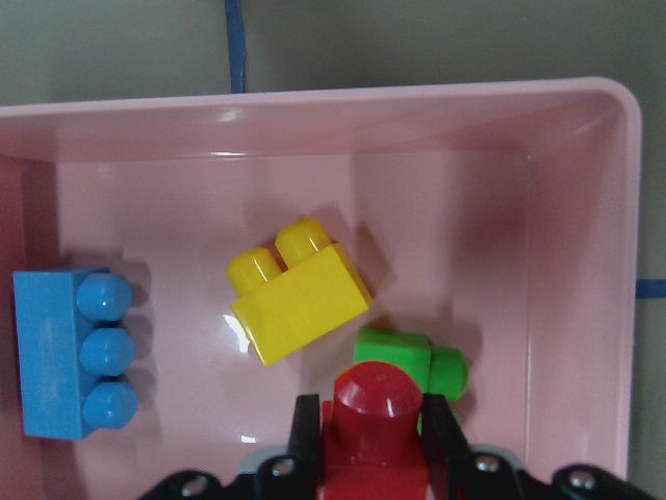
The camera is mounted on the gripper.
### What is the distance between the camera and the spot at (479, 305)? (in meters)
The spot at (479, 305) sits about 0.27 meters away.

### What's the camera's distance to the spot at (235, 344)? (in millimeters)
Looks like 288 millimeters.

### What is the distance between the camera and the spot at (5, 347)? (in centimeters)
The camera is 29 centimeters from the spot at (5, 347).

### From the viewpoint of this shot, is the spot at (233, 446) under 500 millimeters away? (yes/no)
yes

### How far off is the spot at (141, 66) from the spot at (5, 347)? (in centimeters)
Looks like 19 centimeters.

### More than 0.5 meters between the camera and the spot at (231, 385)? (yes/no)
no

